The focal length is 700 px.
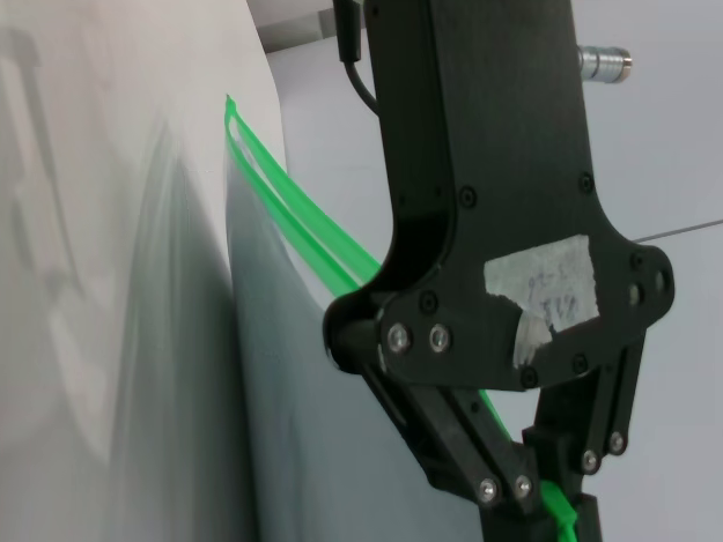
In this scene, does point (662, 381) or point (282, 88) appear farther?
point (282, 88)

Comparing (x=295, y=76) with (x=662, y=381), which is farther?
(x=295, y=76)

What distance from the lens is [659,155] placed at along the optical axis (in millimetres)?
579

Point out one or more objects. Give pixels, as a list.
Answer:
- zipper [300, 218]

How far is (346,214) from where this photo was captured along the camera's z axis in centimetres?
64.1

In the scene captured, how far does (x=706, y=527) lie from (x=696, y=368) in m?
0.109

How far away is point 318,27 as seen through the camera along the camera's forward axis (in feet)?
2.499

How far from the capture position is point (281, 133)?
0.703 m

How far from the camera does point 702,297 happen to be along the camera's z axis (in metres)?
0.513

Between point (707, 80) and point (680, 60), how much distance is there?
3.1 cm

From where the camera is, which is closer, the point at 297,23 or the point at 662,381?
the point at 662,381

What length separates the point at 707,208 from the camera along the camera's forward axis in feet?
1.791

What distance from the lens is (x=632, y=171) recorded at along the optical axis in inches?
22.77

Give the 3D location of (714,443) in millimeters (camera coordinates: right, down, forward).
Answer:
(230, 112, 458)

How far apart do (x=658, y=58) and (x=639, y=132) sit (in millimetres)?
84

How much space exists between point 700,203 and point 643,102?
4.42 inches

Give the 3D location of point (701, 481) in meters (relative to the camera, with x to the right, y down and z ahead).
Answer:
(0.216, 0.134, 0.446)

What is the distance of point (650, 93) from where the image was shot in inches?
24.05
